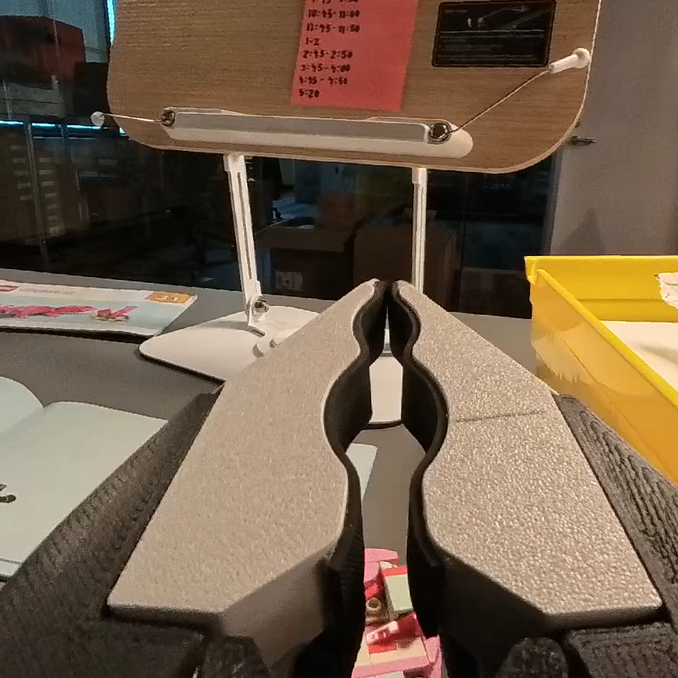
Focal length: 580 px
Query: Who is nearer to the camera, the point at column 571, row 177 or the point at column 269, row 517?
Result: point at column 269, row 517
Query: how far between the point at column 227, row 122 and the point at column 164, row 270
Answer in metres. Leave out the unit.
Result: 3.537
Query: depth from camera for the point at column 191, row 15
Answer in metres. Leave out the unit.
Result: 0.421
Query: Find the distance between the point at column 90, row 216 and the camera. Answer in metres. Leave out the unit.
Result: 4.150
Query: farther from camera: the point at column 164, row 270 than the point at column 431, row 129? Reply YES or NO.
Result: YES
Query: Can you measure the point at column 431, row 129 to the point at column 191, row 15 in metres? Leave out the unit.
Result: 0.207
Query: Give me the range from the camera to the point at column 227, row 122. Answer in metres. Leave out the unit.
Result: 0.387
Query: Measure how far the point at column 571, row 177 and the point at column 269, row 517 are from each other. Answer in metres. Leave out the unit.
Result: 4.081
